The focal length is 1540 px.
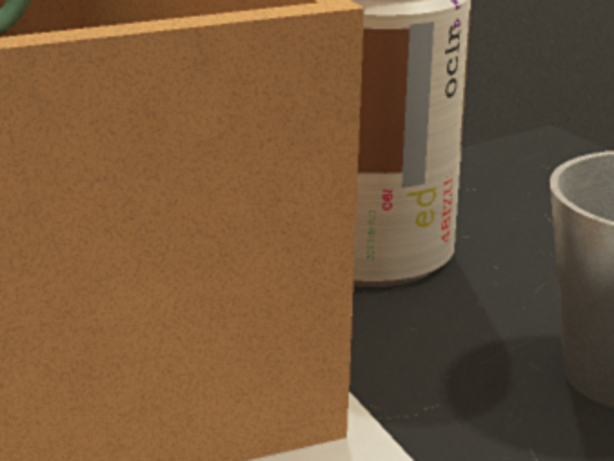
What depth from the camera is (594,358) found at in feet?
2.007

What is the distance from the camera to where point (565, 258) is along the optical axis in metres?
0.605

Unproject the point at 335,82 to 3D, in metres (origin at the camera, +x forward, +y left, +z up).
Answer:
(0.527, -0.010, 0.051)

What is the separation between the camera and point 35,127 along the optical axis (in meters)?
0.486

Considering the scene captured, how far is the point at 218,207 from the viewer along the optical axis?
1.727 ft

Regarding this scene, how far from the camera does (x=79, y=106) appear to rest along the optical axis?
489 mm

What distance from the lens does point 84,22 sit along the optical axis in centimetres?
78.3

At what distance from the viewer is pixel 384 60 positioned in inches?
25.99

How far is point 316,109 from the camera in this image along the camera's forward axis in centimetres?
52.8

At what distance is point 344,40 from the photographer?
52.2 cm
